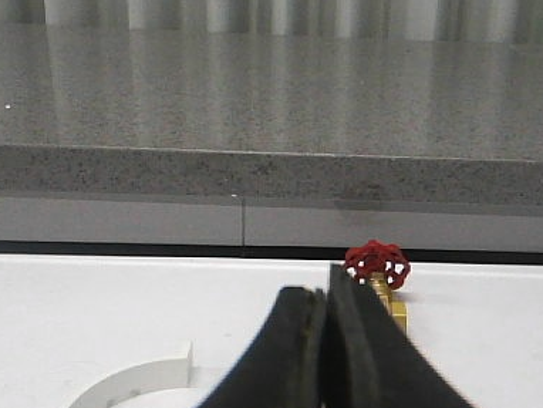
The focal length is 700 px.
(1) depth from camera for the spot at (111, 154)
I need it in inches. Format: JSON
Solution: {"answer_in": 22.5}
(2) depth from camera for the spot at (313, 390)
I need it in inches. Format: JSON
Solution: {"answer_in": 3.5}
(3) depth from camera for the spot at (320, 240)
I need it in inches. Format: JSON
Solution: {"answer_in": 23.8}
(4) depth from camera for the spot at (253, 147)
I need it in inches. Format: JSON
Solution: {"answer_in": 22.6}
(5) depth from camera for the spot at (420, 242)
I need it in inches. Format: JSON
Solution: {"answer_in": 23.7}
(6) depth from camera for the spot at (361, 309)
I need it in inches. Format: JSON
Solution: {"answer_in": 4.4}
